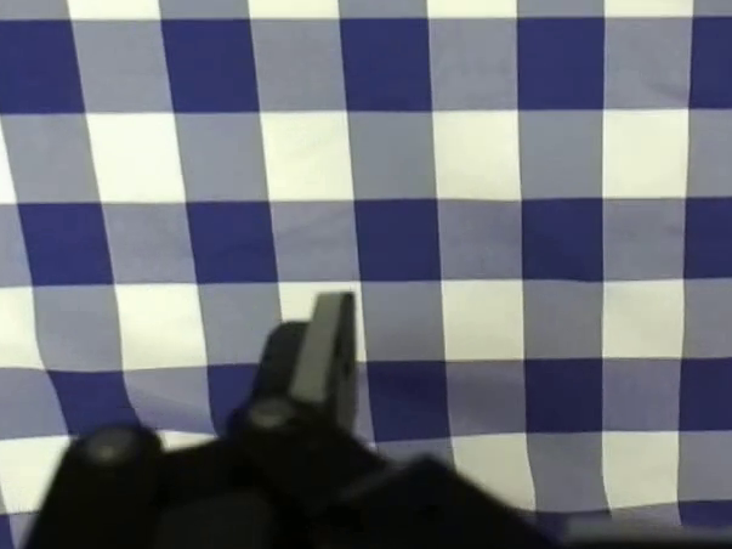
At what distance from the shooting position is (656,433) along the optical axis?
474 millimetres

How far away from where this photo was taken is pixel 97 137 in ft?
1.42

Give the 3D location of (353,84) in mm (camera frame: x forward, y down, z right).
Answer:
(418, -90, -5)

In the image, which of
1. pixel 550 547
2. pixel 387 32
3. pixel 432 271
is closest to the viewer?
pixel 550 547

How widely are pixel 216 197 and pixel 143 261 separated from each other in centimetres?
5.1

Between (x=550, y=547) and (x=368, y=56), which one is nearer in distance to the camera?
(x=550, y=547)

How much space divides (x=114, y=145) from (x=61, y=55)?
4.7 cm

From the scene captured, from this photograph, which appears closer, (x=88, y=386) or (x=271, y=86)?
(x=271, y=86)

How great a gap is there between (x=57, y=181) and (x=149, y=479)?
36.5 cm

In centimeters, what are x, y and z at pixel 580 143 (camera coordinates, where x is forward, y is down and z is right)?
(42.2, -6.3, 10.4)

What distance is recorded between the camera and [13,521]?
20.12 inches

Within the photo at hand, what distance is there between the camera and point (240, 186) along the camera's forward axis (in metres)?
0.44

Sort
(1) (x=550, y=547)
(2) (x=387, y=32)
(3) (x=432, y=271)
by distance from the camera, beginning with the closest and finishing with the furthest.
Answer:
(1) (x=550, y=547) < (2) (x=387, y=32) < (3) (x=432, y=271)

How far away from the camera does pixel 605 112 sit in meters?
0.42

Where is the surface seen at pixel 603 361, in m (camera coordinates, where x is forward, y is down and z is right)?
(0.462, 0.045, 0.125)

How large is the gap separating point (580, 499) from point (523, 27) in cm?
25.6

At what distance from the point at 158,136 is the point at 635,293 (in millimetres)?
249

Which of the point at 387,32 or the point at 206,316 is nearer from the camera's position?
the point at 387,32

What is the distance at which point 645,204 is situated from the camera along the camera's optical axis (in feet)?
1.41

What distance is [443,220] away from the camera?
0.44 metres

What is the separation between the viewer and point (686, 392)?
18.31 inches

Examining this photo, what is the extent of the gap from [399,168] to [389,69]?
0.157ft

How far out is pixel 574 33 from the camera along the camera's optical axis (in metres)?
0.40
